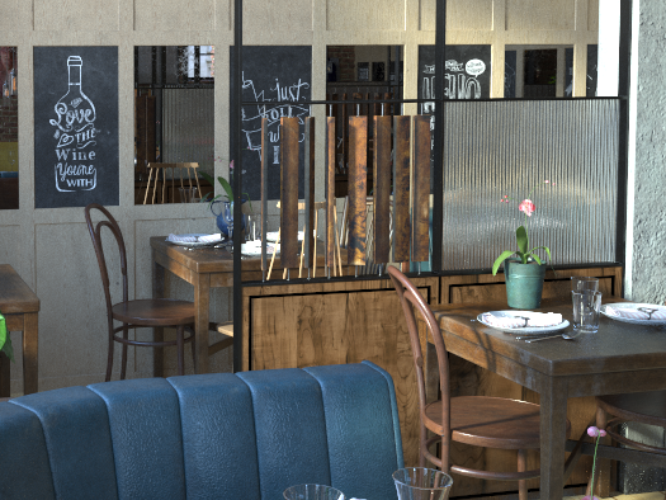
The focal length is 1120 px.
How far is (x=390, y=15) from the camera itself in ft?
18.8

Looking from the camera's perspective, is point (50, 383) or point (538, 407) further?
point (50, 383)

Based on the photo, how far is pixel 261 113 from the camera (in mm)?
5519

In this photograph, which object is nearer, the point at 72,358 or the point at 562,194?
the point at 562,194

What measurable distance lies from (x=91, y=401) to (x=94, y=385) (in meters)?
0.11

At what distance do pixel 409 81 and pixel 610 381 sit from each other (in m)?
2.72

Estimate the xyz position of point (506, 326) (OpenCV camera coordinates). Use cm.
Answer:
(52, 23, 366)

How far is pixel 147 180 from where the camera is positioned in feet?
17.5

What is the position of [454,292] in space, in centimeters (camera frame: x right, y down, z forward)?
(41, 14, 404)

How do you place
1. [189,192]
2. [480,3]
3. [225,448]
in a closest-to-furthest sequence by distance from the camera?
1. [225,448]
2. [189,192]
3. [480,3]

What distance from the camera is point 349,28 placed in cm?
565

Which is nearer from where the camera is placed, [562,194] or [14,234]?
[562,194]

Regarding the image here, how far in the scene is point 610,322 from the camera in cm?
382

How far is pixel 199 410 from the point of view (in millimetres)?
2528

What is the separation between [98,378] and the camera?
17.6 ft

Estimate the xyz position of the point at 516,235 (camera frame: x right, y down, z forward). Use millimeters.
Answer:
(596, -55, 3928)

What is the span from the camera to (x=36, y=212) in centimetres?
512

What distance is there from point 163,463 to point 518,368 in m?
1.35

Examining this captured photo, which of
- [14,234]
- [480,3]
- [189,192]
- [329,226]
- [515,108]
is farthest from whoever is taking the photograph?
[480,3]

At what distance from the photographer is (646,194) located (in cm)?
425

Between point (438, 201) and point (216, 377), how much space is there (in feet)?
5.07

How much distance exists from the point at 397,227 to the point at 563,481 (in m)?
0.94

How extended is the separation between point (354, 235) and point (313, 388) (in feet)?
4.19
